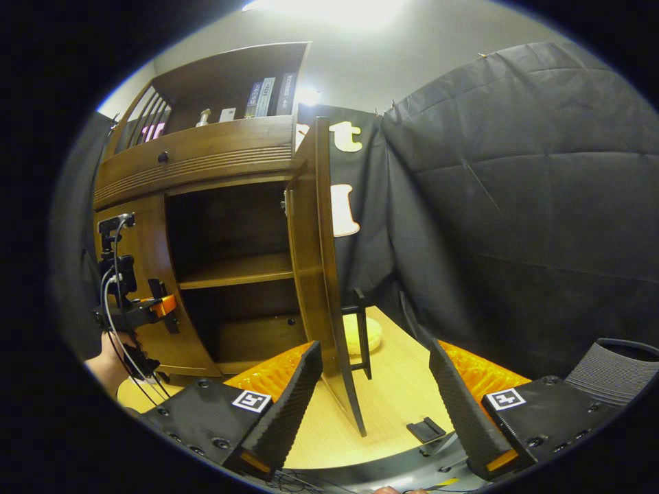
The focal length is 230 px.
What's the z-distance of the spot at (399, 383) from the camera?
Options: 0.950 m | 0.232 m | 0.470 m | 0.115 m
0.470 m

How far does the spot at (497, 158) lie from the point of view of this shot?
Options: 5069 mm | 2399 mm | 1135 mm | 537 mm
537 mm

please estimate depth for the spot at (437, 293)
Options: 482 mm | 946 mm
946 mm

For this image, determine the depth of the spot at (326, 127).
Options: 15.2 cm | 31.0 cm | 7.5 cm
15.2 cm

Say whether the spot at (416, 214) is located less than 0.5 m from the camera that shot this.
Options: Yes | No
No

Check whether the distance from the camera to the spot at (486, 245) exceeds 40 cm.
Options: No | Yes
Yes

